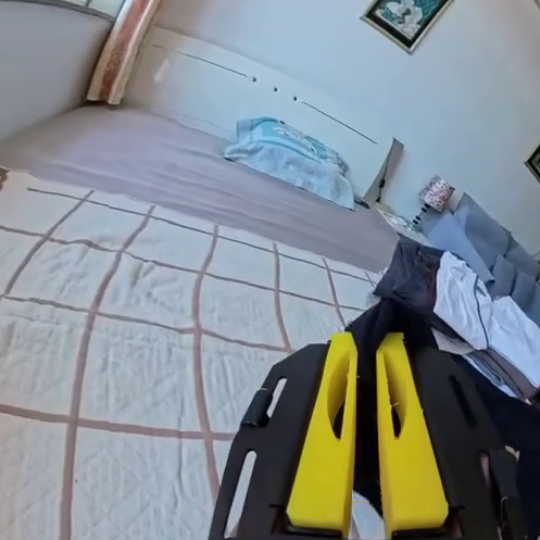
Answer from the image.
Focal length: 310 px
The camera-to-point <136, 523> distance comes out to 0.8 ft.
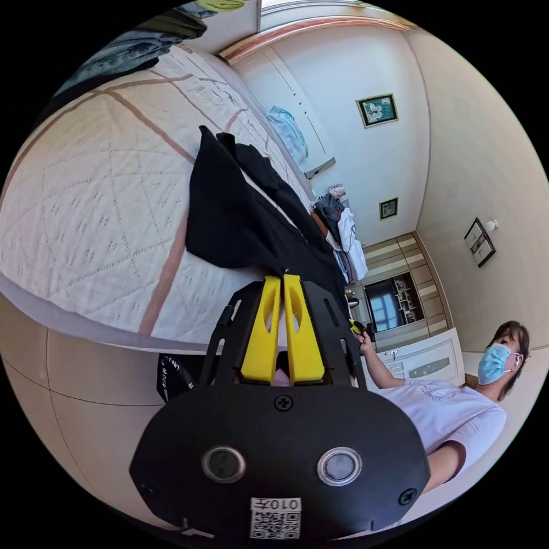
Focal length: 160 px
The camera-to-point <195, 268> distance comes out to 0.5 ft.
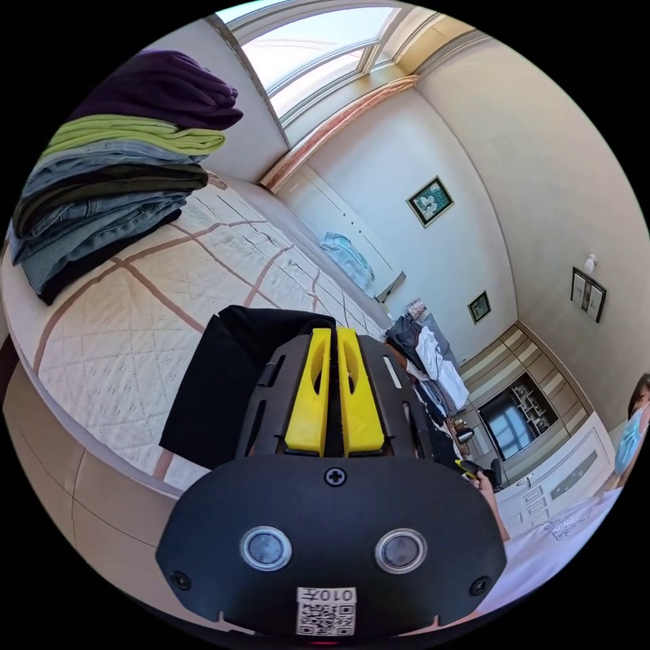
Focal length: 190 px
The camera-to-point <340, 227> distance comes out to 6.4 ft.
